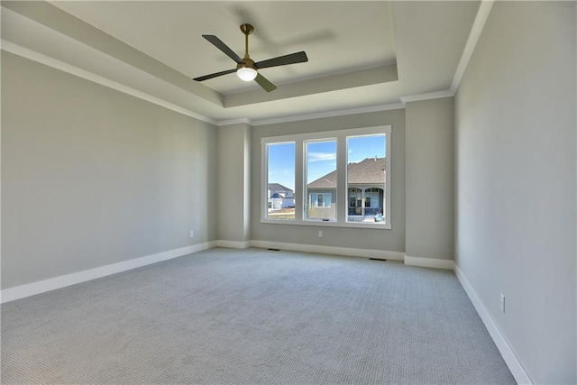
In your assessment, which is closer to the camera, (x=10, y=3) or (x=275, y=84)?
(x=10, y=3)

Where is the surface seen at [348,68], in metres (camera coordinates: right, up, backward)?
(0.88, 1.81, -4.06)

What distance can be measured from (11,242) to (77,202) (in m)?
0.77

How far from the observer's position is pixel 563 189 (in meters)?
1.24

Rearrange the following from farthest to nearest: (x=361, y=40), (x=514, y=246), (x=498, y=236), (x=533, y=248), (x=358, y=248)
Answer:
(x=358, y=248)
(x=361, y=40)
(x=498, y=236)
(x=514, y=246)
(x=533, y=248)

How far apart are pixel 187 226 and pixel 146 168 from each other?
1401 millimetres

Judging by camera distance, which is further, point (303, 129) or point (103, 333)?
point (303, 129)

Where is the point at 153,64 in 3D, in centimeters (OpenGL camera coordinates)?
(-184, 174, -377)

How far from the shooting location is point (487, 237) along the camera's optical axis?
2.39 meters

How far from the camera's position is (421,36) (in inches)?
110

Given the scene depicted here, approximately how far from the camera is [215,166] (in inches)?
240

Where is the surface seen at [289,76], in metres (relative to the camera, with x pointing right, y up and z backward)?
(0.02, 1.80, -4.30)

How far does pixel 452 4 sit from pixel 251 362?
3.24m

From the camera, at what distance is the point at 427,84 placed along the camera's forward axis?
13.1 feet

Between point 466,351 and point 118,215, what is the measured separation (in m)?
4.42

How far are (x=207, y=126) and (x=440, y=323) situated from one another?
5258mm

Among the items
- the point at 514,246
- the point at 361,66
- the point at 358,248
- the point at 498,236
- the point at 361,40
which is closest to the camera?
the point at 514,246

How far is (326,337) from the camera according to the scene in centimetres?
222

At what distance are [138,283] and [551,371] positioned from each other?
12.8 feet

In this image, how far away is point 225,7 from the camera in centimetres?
273

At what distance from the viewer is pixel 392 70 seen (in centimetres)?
388

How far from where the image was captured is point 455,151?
158 inches
